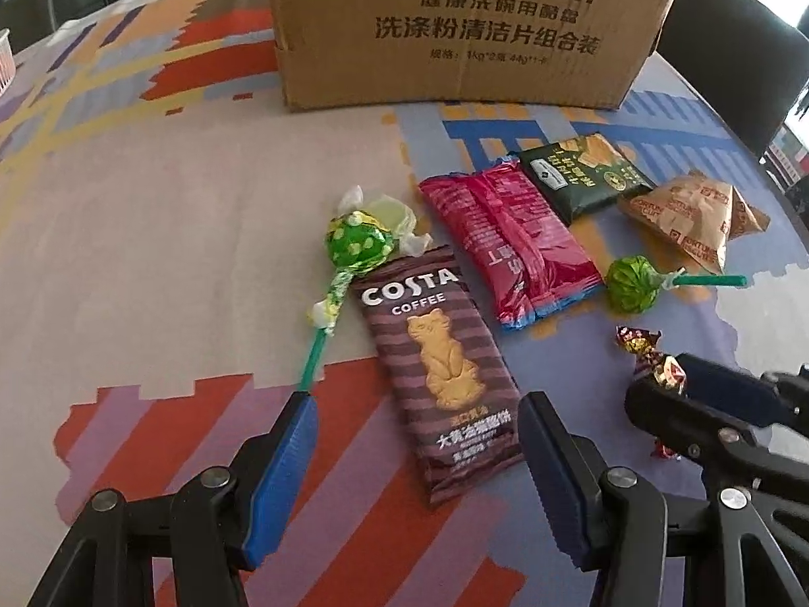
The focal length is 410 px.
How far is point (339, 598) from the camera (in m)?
0.103
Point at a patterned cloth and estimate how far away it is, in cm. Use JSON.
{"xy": [113, 268], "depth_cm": 15.4}
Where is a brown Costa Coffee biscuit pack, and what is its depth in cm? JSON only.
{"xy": [454, 384], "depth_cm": 13.5}
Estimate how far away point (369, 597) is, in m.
0.105
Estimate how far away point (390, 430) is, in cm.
13.4
